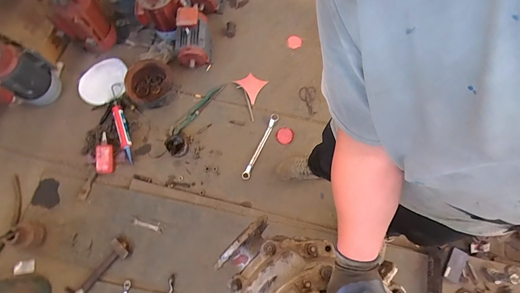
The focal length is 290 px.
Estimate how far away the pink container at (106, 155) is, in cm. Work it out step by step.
Edge pixels: (104, 131), (104, 174)
Real size parallel to the image plane ≈ 21.8 cm
Size in pixels = 174 - 131 = 43 px
Distance = focal length × real size / size in pixels = 290 × 21.8 / 43 = 147.0 cm
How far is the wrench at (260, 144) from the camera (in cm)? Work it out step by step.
Edge pixels: (276, 114), (243, 180)
Real size parallel to the image plane ≈ 38.1 cm
Size in pixels = √((276 - 243)² + (180 - 114)²) = 74 px
Distance = focal length × real size / size in pixels = 290 × 38.1 / 74 = 149.3 cm
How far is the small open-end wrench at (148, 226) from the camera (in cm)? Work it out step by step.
Edge pixels: (133, 219), (163, 229)
Real size parallel to the image plane ≈ 15.5 cm
Size in pixels = √((163 - 133)² + (229 - 219)²) = 32 px
Distance = focal length × real size / size in pixels = 290 × 15.5 / 32 = 140.5 cm
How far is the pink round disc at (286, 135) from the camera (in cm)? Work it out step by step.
Edge pixels: (275, 136), (294, 136)
Real size parallel to the image plane ≈ 9.7 cm
Size in pixels = 294 - 275 = 19 px
Distance = focal length × real size / size in pixels = 290 × 9.7 / 19 = 148.1 cm
